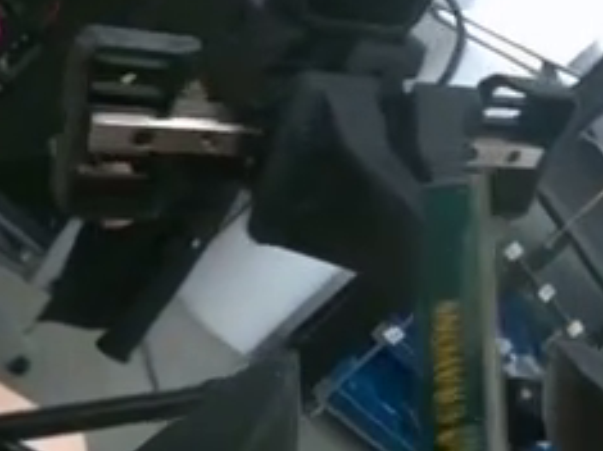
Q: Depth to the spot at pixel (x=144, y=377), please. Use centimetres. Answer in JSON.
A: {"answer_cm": 358.8}
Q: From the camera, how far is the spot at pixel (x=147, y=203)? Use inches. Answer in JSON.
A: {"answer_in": 10.5}
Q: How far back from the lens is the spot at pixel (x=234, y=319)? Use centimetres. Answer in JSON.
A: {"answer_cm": 481.8}
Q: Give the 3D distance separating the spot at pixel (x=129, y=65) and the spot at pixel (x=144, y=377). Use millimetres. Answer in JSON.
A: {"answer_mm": 3474}
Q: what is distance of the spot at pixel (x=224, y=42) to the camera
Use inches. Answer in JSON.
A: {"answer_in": 11.8}
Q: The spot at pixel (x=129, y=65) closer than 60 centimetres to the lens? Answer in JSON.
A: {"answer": true}
